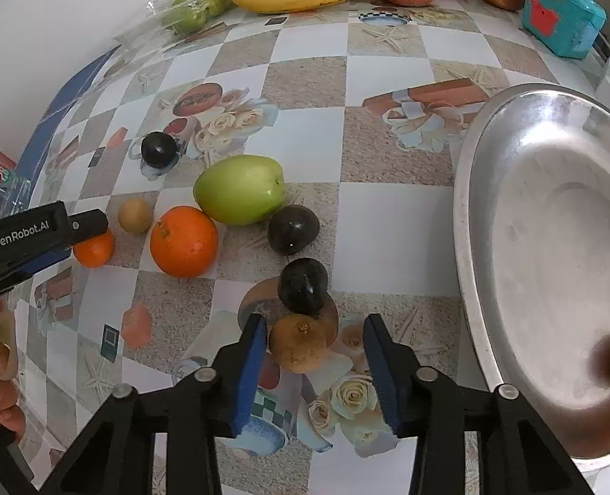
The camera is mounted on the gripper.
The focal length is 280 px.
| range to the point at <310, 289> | 12.2 centimeters |
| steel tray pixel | <475, 218> |
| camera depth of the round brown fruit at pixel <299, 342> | 11.4 centimeters |
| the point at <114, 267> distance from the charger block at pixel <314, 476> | Not visible |
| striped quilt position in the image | No striped quilt visible |
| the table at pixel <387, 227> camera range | 14.4 centimeters |
